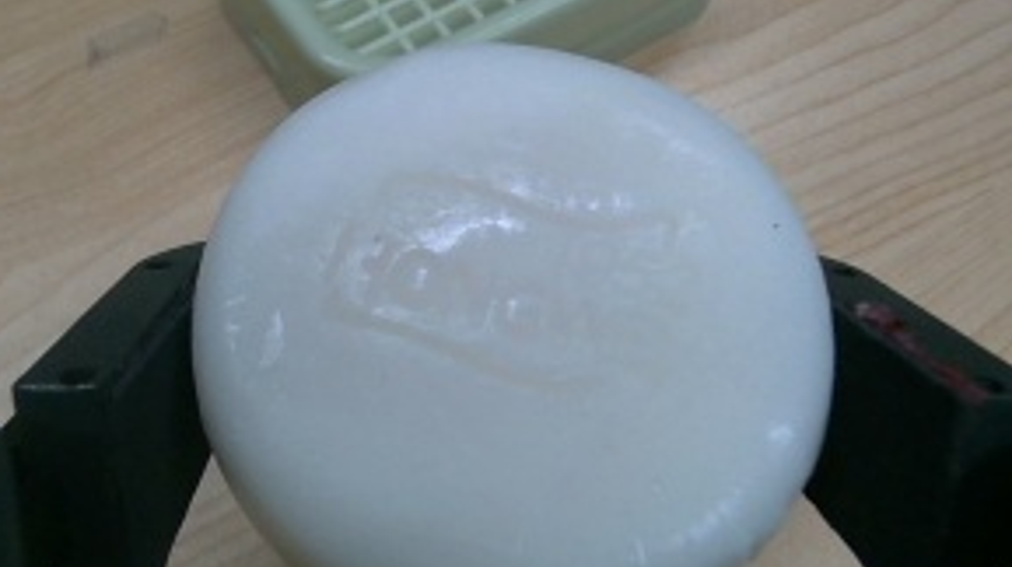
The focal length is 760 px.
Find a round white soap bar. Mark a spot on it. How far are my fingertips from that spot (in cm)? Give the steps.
Where the fingertips would meet: at (482, 292), depth: about 11.2 cm
Round white soap bar: at (513, 320), depth: about 7.0 cm
Ahead = object depth - fingertip depth = 7.0 - 11.2 = -4.2 cm
Right of the fingertips: about -0.1 cm
Down from the fingertips: about 0.0 cm
Total distance = sqrt(ahead^2 + right^2 + down^2) = sqrt((-4.2)^2 + (-0.1)^2 + 0.0^2) = 4.2 cm
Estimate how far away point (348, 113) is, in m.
0.080
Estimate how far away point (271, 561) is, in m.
0.143
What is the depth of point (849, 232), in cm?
17.6
